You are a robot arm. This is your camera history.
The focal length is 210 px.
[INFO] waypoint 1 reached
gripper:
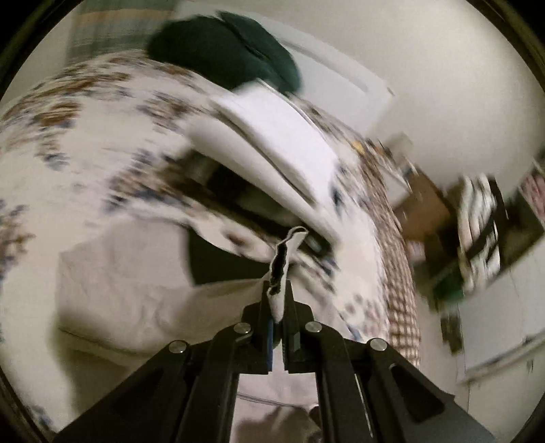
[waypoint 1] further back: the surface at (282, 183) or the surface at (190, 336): The surface at (282, 183).
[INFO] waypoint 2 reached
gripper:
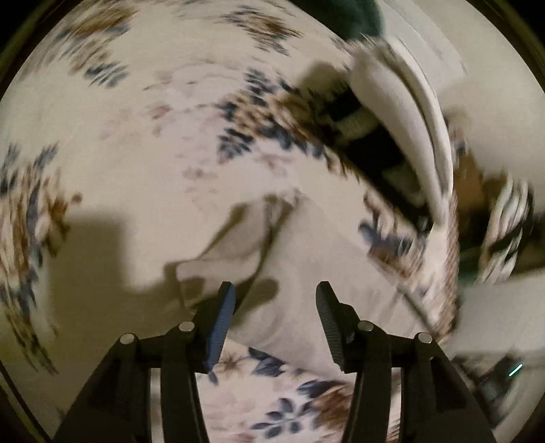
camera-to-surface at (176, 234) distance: 16.9 cm.
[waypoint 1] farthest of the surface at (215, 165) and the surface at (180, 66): The surface at (180, 66).
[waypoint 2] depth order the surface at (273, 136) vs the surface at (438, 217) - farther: The surface at (438, 217).
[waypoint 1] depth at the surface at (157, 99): 46.9 cm.
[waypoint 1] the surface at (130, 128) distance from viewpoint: 36.1 cm.
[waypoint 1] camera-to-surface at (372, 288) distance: 40.1 cm.
